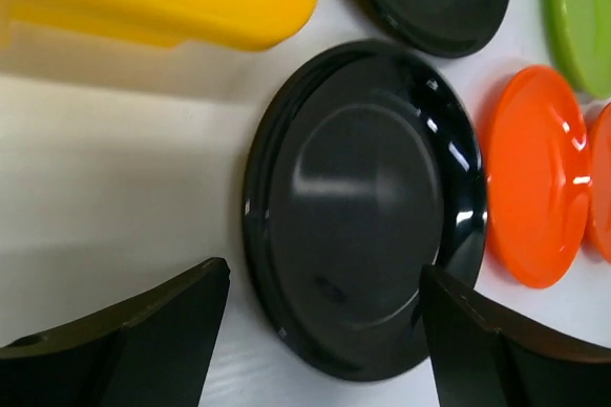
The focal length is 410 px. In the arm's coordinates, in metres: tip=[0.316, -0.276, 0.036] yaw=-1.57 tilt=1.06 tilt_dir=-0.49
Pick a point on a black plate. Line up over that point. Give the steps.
Black plate: at (364, 192)
Spot straight below the gripper: (291, 266)
Gap right in the image ≈ 0.044 m
Gap up in the image ≈ 0.032 m
Image right, in the arm's axes = (cos(yaw), sin(yaw)) = (cos(-1.57), sin(-1.57)) = (0.001, -1.000)
Image up, in the arm's axes = (-sin(yaw), cos(yaw)) = (1.000, 0.001)
Move = gap right × image right + gap up × image up = 0.044 × (0.001, -1.000) + 0.032 × (1.000, 0.001) = (0.032, -0.044) m
Target = tip + move = (0.316, -0.276) + (0.032, -0.044) = (0.348, -0.320) m
Distance to move = √(0.032² + (-0.044)²) = 0.054 m
Lined up to begin with (within 0.02 m)? 0.054 ≥ 0.02, so no
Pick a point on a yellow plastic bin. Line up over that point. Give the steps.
Yellow plastic bin: at (238, 8)
Spot straight below the gripper: (291, 266)
Gap right in the image ≈ -0.050 m
Gap up in the image ≈ 0.065 m
Image right, in the arm's axes = (cos(yaw), sin(yaw)) = (cos(-1.57), sin(-1.57)) = (0.001, -1.000)
Image up, in the arm's axes = (-sin(yaw), cos(yaw)) = (1.000, 0.001)
Move = gap right × image right + gap up × image up = -0.050 × (0.001, -1.000) + 0.065 × (1.000, 0.001) = (0.065, 0.050) m
Target = tip + move = (0.316, -0.276) + (0.065, 0.050) = (0.381, -0.226) m
Distance to move = √(0.065² + 0.050²) = 0.082 m
Lined up to begin with (within 0.02 m)? 0.082 ≥ 0.02, so no
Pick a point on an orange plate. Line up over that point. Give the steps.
Orange plate: at (538, 155)
Spot straight below the gripper: (291, 266)
Gap right in the image ≈ 0.211 m
Gap up in the image ≈ 0.068 m
Image right, in the arm's axes = (cos(yaw), sin(yaw)) = (cos(-1.57), sin(-1.57)) = (0.001, -1.000)
Image up, in the arm's axes = (-sin(yaw), cos(yaw)) = (1.000, 0.001)
Move = gap right × image right + gap up × image up = 0.211 × (0.001, -1.000) + 0.068 × (1.000, 0.001) = (0.068, -0.211) m
Target = tip + move = (0.316, -0.276) + (0.068, -0.211) = (0.384, -0.487) m
Distance to move = √(0.068² + (-0.211)²) = 0.222 m
Lined up to begin with (within 0.02 m)? 0.222 ≥ 0.02, so no
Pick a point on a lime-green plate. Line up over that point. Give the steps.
Lime-green plate: at (589, 6)
Spot straight below the gripper: (291, 266)
Gap right in the image ≈ 0.298 m
Gap up in the image ≈ 0.205 m
Image right, in the arm's axes = (cos(yaw), sin(yaw)) = (cos(-1.57), sin(-1.57)) = (0.001, -1.000)
Image up, in the arm's axes = (-sin(yaw), cos(yaw)) = (1.000, 0.001)
Move = gap right × image right + gap up × image up = 0.298 × (0.001, -1.000) + 0.205 × (1.000, 0.001) = (0.205, -0.298) m
Target = tip + move = (0.316, -0.276) + (0.205, -0.298) = (0.521, -0.574) m
Distance to move = √(0.205² + (-0.298)²) = 0.362 m
Lined up to begin with (within 0.02 m)? 0.362 ≥ 0.02, so no
